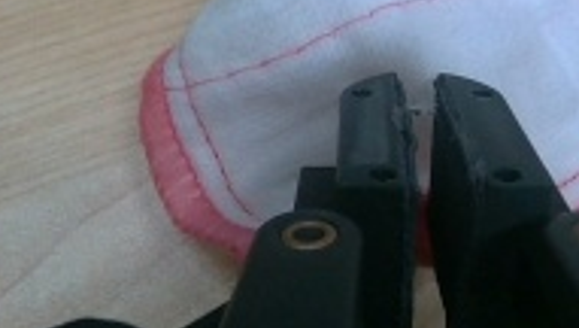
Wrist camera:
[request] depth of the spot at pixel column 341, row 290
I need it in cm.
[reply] Looks like 6.4 centimetres.
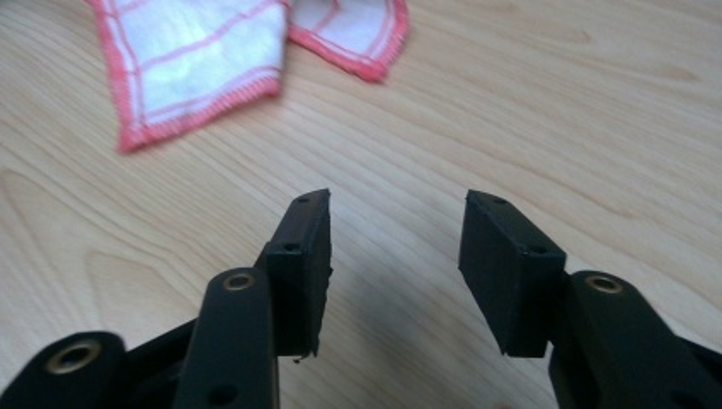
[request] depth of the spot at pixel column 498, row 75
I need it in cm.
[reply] Looks like 17.5 centimetres.
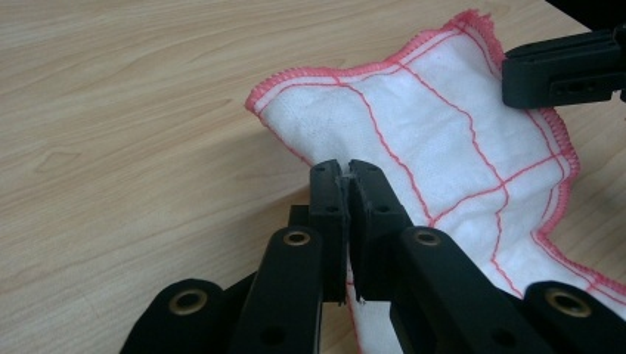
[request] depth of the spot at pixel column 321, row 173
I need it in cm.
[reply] Looks like 9.6 centimetres.
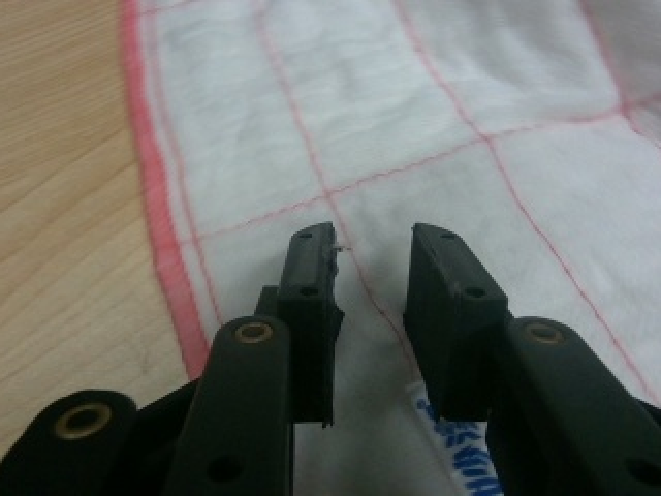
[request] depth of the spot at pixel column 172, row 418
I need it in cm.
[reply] Looks like 6.6 centimetres.
